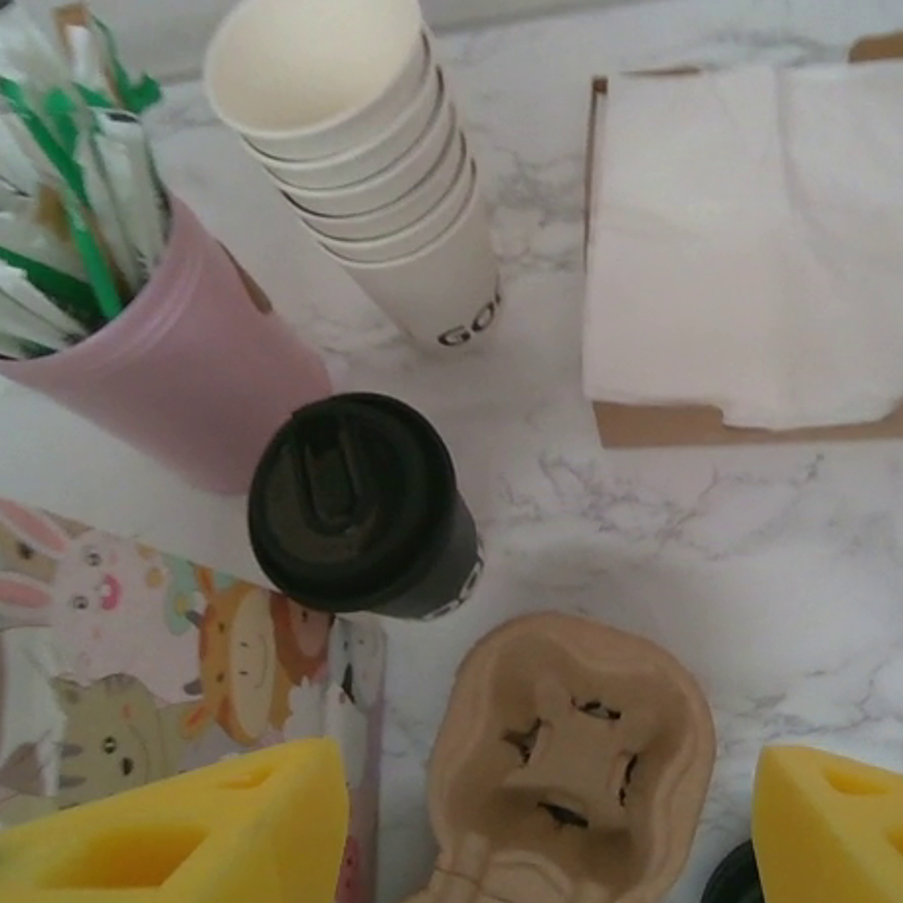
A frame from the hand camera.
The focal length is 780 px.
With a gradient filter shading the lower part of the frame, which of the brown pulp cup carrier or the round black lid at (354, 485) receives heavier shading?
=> the brown pulp cup carrier
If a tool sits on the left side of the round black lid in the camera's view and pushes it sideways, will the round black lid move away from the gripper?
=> no
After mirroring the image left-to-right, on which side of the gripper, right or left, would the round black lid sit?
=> right
